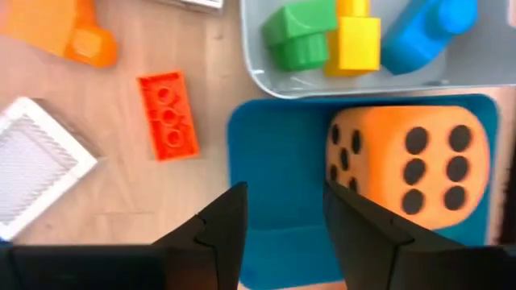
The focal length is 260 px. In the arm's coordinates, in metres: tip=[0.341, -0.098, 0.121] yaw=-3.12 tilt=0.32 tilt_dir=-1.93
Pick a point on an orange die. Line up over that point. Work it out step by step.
Orange die: at (407, 164)
Spot straight below the gripper: (255, 159)
Gap right in the image ≈ 0.085 m
Gap up in the image ≈ 0.004 m
Image right, in the arm's axes = (cos(yaw), sin(yaw)) = (cos(-3.12), sin(-3.12)) = (-1.000, -0.022)
Image up, in the arm's axes = (-sin(yaw), cos(yaw)) = (0.022, -1.000)
Move = gap right × image right + gap up × image up = 0.085 × (-1.000, -0.022) + 0.004 × (0.022, -1.000) = (-0.085, -0.006) m
Goal = tip + move = (0.341, -0.098) + (-0.085, -0.006) = (0.256, -0.104) m
Distance to move = √((-0.085)² + (-0.006)²) = 0.085 m
Lined up before the move (within 0.02 m)? 0.085 ≥ 0.02, so no
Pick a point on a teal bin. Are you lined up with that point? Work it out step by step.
Teal bin: at (274, 153)
Spot straight below the gripper: (255, 159)
Gap right in the image ≈ 0.017 m
Gap up in the image ≈ 0.005 m
Image right, in the arm's axes = (cos(yaw), sin(yaw)) = (cos(-3.12), sin(-3.12)) = (-1.000, -0.022)
Image up, in the arm's axes = (-sin(yaw), cos(yaw)) = (0.022, -1.000)
Move = gap right × image right + gap up × image up = 0.017 × (-1.000, -0.022) + 0.005 × (0.022, -1.000) = (-0.017, -0.005) m
Goal = tip + move = (0.341, -0.098) + (-0.017, -0.005) = (0.324, -0.103) m
Distance to move = √((-0.017)² + (-0.005)²) = 0.018 m
Lined up (within 0.02 m)? 0.018 < 0.02, so yes
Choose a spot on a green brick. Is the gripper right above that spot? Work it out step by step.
Green brick: at (298, 32)
Spot straight below the gripper: (255, 159)
Gap right in the image ≈ 0.019 m
Gap up in the image ≈ 0.082 m
Image right, in the arm's axes = (cos(yaw), sin(yaw)) = (cos(-3.12), sin(-3.12)) = (-1.000, -0.022)
Image up, in the arm's axes = (-sin(yaw), cos(yaw)) = (0.022, -1.000)
Move = gap right × image right + gap up × image up = 0.019 × (-1.000, -0.022) + 0.082 × (0.022, -1.000) = (-0.017, -0.082) m
Goal = tip + move = (0.341, -0.098) + (-0.017, -0.082) = (0.324, -0.180) m
Distance to move = √((-0.017)² + (-0.082)²) = 0.084 m
Lined up (within 0.02 m)? 0.084 ≥ 0.02, so no
